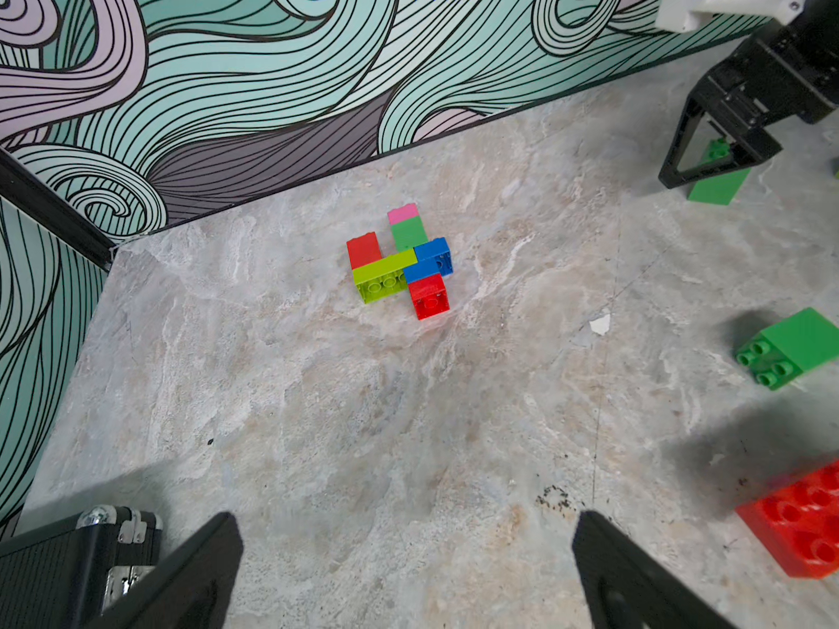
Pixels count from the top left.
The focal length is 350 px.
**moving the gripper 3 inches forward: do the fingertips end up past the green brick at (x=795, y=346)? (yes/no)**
no

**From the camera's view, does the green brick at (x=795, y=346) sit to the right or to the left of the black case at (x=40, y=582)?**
right

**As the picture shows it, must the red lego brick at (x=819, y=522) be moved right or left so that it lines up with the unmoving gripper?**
left

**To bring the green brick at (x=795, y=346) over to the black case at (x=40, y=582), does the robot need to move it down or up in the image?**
down

